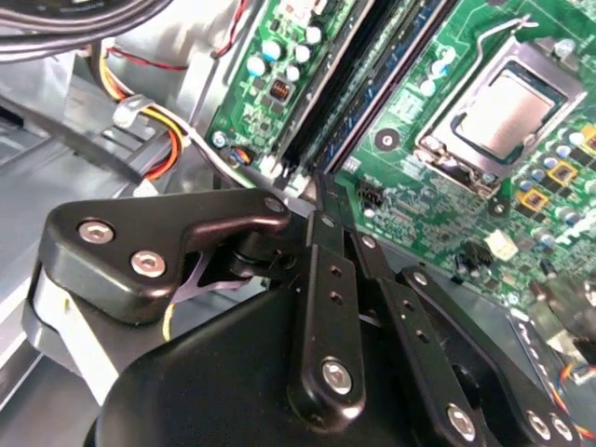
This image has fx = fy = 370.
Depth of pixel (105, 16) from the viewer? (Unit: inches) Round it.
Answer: 5 in.
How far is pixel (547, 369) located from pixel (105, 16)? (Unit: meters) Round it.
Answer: It's about 0.27 m.
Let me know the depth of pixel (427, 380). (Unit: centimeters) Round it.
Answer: The depth is 7 cm.
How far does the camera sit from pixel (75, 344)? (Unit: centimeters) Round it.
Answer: Around 7 cm.
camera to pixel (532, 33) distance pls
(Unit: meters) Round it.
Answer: The camera is 0.15 m from pixel (532, 33).
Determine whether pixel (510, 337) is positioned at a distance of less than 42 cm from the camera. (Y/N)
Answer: Y
